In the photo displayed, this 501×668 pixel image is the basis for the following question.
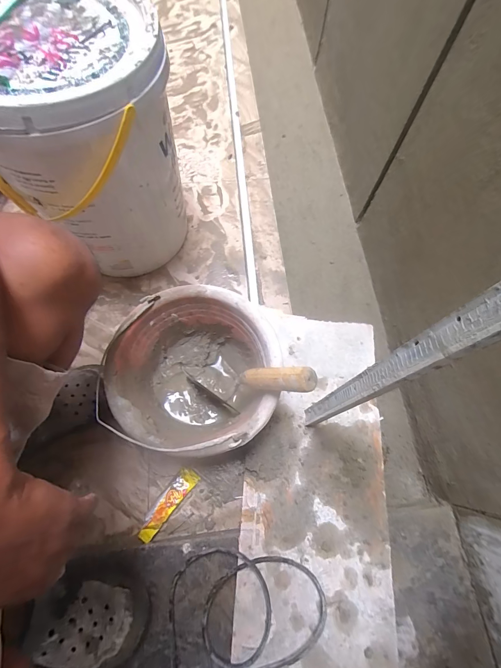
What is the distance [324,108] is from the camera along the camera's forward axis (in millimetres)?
943

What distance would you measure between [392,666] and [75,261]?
0.666 metres

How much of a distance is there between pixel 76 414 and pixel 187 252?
0.395 m

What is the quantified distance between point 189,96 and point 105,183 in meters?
0.640

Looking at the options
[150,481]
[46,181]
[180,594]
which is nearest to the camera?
[46,181]

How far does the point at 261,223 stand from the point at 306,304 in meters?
0.220

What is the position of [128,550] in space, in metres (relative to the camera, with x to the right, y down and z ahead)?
(-0.191, 0.340, 0.490)

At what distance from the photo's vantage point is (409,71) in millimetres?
550

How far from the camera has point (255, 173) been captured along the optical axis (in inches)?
31.26

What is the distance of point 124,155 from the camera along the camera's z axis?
431 mm

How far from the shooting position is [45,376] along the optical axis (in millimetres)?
309

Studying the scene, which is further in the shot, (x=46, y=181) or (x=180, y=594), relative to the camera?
(x=180, y=594)

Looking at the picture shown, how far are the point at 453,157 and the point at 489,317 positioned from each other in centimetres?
39.6

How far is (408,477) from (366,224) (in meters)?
0.560

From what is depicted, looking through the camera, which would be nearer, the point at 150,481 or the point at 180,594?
the point at 180,594

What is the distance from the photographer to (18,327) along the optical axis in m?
0.282

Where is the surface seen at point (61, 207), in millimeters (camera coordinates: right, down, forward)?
(-286, -191, 473)

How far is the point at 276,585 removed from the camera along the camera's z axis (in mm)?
469

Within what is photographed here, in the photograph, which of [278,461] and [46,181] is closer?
[46,181]

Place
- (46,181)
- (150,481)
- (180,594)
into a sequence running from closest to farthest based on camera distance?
(46,181) → (180,594) → (150,481)

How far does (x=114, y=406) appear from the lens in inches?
17.13

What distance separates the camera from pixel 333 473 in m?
0.527

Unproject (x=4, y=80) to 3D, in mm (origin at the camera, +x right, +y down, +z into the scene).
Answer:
(-280, -289, 357)
